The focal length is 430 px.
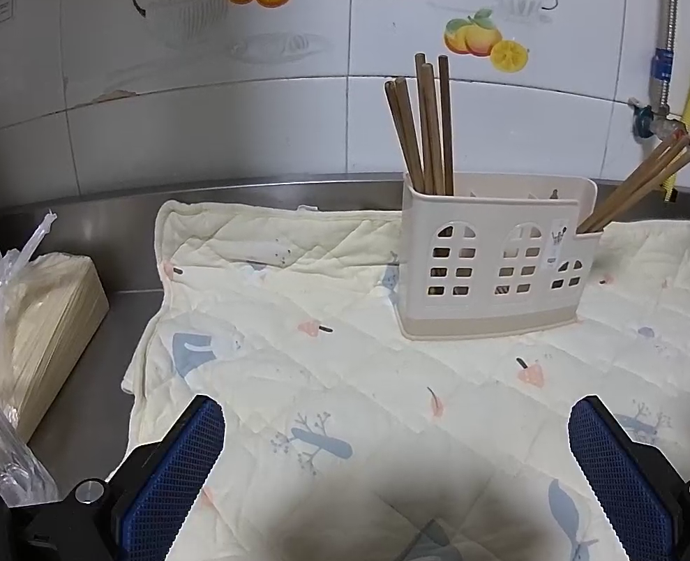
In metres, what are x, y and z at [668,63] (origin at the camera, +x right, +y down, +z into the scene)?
(0.383, -0.269, 0.361)

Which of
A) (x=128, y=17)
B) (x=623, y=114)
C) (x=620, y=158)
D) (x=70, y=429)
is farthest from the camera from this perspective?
(x=620, y=158)

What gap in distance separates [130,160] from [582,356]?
1.717 feet

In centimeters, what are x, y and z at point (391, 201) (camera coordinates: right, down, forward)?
(4.9, -8.5, 45.4)

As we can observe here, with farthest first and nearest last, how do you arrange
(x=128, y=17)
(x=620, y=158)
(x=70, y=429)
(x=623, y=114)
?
1. (x=620, y=158)
2. (x=623, y=114)
3. (x=128, y=17)
4. (x=70, y=429)

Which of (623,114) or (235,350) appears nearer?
(235,350)

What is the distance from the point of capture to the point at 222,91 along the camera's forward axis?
0.409 metres

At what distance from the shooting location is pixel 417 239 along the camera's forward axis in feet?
1.134

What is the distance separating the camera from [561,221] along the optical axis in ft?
1.098

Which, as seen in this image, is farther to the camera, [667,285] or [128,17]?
[667,285]

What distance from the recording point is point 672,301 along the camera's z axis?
0.429 meters

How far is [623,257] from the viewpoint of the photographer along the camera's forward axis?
1.590 ft

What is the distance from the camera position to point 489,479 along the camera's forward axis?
26.1 cm

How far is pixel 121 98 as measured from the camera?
399mm

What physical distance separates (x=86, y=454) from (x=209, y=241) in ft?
0.820

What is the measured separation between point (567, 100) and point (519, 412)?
36.3cm

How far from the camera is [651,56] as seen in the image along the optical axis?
0.390 metres

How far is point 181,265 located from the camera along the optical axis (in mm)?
449

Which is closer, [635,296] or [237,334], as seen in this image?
[237,334]

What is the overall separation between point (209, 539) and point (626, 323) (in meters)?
0.449

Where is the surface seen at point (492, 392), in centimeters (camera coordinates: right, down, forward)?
(12.1, 9.4, 33.4)

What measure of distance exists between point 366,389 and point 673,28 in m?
0.537

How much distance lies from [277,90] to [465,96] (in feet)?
0.661
